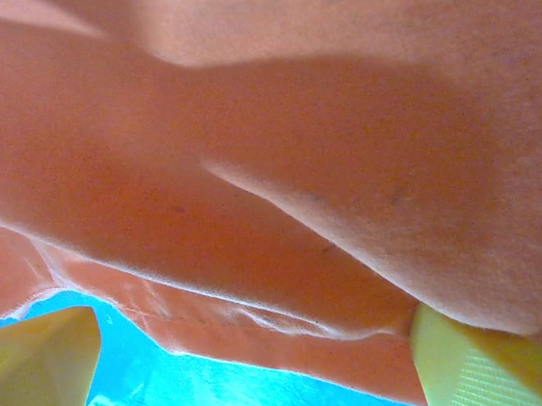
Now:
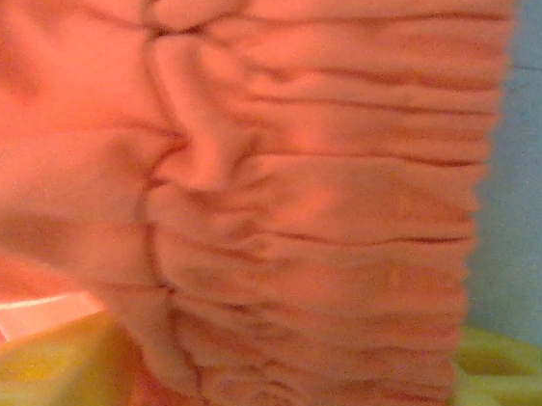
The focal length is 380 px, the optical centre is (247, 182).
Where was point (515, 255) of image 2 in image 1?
out of view
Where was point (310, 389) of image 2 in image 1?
out of view
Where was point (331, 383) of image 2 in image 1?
out of view
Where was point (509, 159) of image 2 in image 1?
out of view
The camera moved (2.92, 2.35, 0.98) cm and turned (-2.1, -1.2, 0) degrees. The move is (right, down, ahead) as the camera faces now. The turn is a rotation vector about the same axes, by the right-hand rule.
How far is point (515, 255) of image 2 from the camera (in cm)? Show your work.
Match in image 1: out of view, so can't triangulate
Depth ≈ 6.9 cm
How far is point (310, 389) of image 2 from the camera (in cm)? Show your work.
Match in image 1: out of view, so can't triangulate
Depth ≈ 6.6 cm
